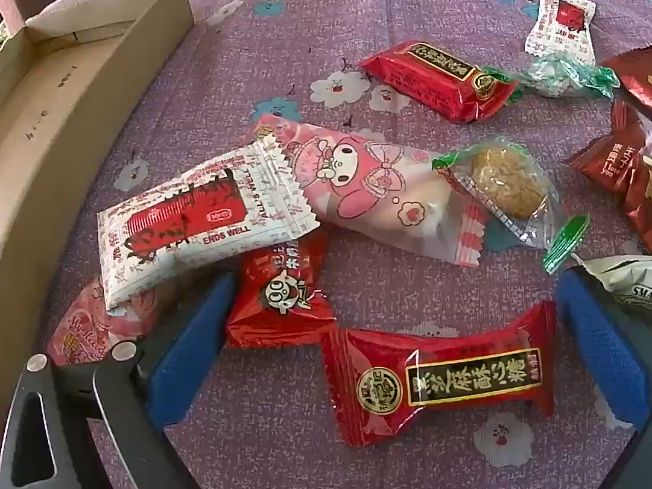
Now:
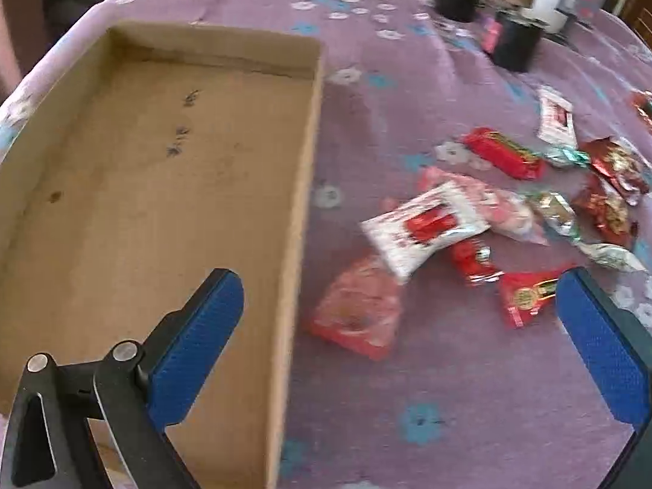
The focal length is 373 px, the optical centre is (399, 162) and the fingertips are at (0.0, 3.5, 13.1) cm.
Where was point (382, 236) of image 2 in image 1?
[102, 238]
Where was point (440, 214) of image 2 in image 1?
[207, 199]
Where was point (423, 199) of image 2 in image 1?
[197, 172]
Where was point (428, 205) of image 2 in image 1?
[193, 183]
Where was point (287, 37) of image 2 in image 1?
out of view
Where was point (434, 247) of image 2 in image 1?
[164, 264]
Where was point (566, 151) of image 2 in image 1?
[569, 68]
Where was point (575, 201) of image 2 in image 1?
[578, 160]
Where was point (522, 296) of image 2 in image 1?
[374, 384]
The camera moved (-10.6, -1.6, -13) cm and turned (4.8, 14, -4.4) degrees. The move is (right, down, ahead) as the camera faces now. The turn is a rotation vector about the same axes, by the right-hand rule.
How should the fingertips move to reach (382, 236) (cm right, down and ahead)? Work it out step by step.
Match in image 1: (102, 238)
Lens distortion: too large to triangulate
Depth by eye ≈ 19.2 cm
Right of the camera = (x - centre x) · depth / focal length = (382 - 399) · 19.2 / 373 = -0.9 cm
Down from the camera = (y - centre y) · depth / focal length = (236 - 162) · 19.2 / 373 = 3.8 cm
From the fingertips = (right, down, depth) - fingertips = (-0.9, 3.8, 19.2) - (0.0, 3.5, 13.1) = (-0.9, 0.3, 6.1) cm
Between the fingers? no
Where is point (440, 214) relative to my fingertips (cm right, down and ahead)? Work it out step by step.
Match in image 1: (207, 199)
Lens distortion: significant, but it mostly cancels in the depth
With the camera's turn undone = (207, 199) rotated by (-4.8, -14, 4.4) degrees = (64, 219)
Disparity in x = 64 - 440 = -376 px
Pixels from centre = 64 - 399 = -335 px
Depth = (focal length · move right - pixels from centre · move ahead) / disparity = (373 · (-10.6) - (-335) · (-13)) / (-376) = (-3953.8 - 4355) / (-376) = -8308.8 / (-376) = 22.1 cm
Right of the camera = (x - centre x) · depth / focal length = (440 - 399) · 22.1 / 373 = 2.4 cm
Down from the camera = (y - centre y) · depth / focal length = (214 - 162) · 22.1 / 373 = 3.1 cm
From the fingertips = (right, down, depth) - fingertips = (2.4, 3.1, 22.1) - (0.0, 3.5, 13.1) = (2.4, -0.4, 9.0) cm
Between the fingers? no
